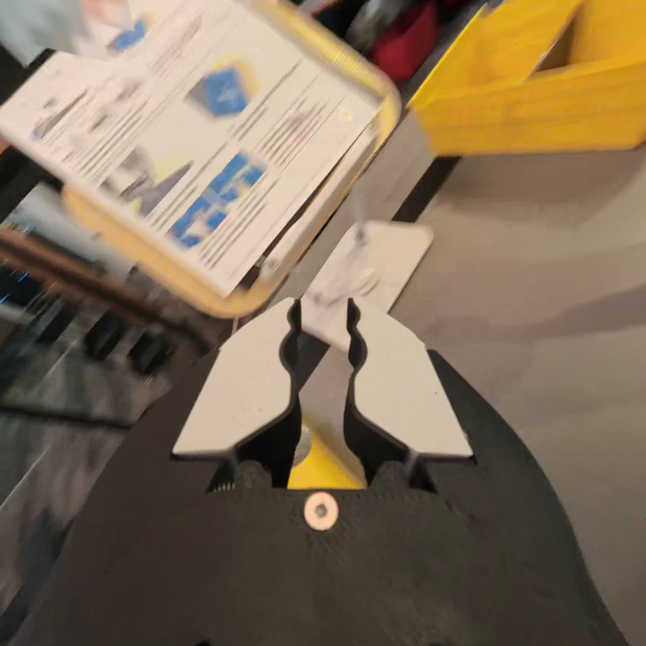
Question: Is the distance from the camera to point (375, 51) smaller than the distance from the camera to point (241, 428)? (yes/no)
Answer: no

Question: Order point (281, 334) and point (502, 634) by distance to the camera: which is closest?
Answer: Point (502, 634), it seems.

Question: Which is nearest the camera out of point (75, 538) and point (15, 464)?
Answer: Point (75, 538), it seems.

